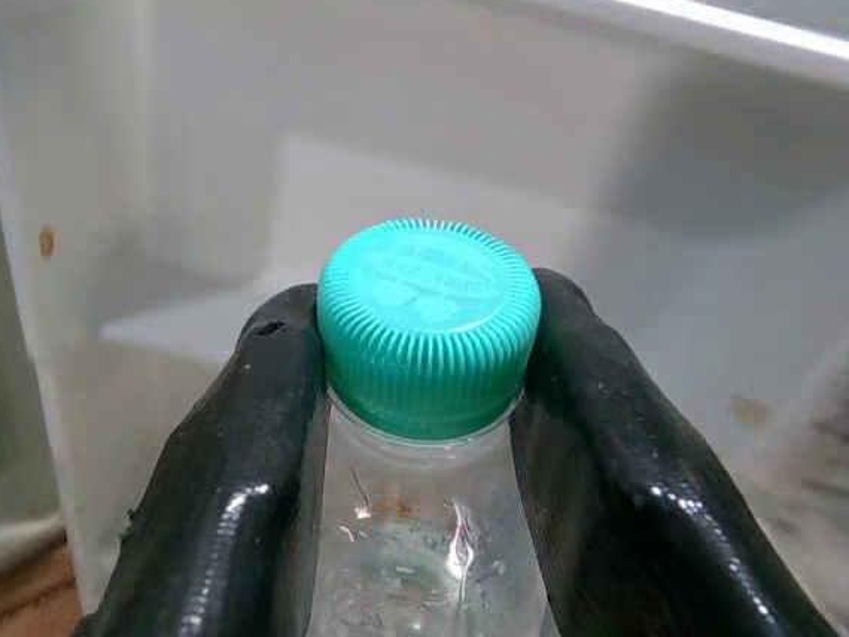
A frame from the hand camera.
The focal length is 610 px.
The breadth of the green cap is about 0.028 m.
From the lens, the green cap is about 0.079 m away.
